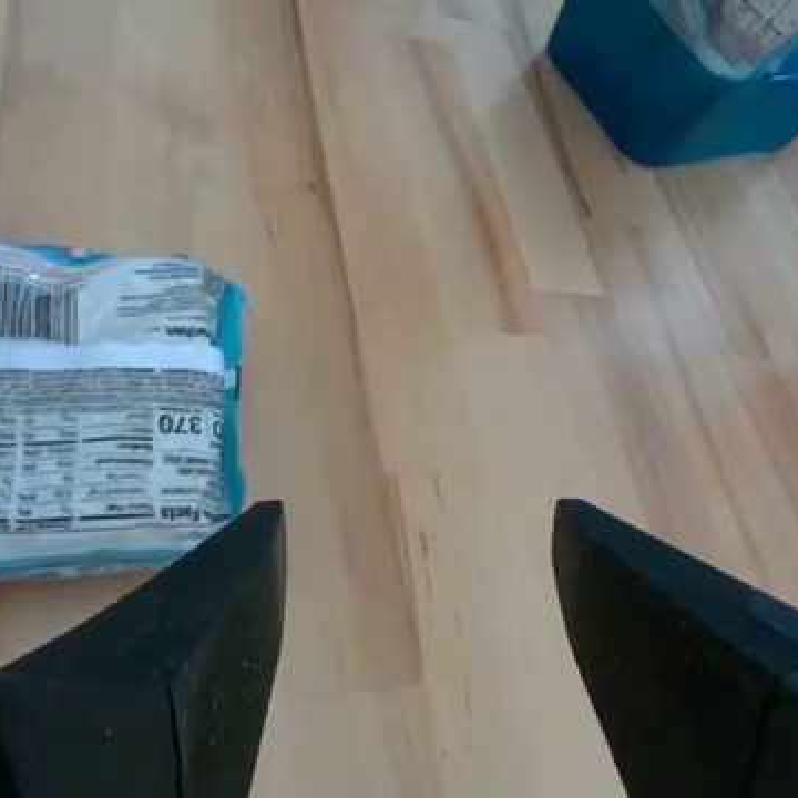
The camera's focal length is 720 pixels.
[request] Checking alignment with the blue bin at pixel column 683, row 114: does the arm go left or right? Tell me briefly.
[reply] Right.
[request] Find how much the blue bin is above or below the end effector axis, per the wrist camera. Use inches. Tell me briefly.
[reply] Approximately 2.6 inches up.
[request] Advance the TCP 7.6 inches along its approach direction: would it remain short of the blue bin? Reply YES or NO.
[reply] YES
